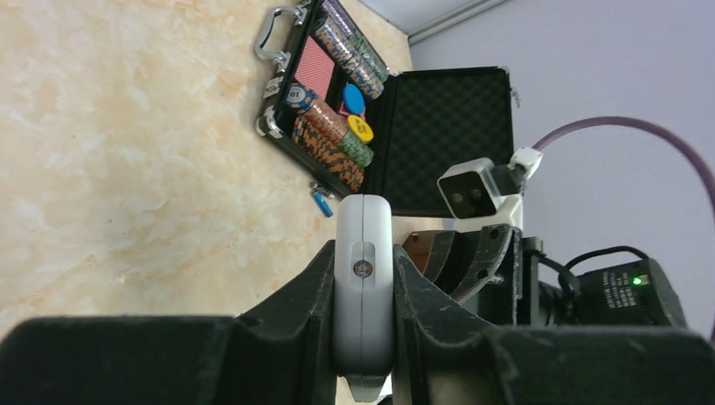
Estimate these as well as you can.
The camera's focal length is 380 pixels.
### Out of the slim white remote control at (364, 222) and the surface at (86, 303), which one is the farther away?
surface at (86, 303)

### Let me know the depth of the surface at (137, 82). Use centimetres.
36

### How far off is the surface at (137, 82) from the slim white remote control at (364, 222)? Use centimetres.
34

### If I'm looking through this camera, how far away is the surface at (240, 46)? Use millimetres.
471

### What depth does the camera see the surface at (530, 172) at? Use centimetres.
29

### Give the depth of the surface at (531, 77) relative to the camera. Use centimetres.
82

